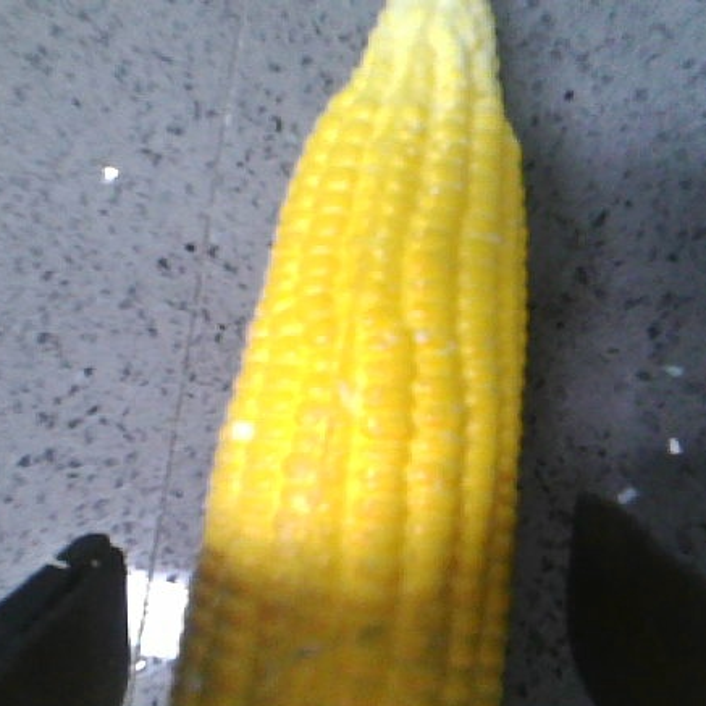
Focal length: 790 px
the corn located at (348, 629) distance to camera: 105 millimeters.
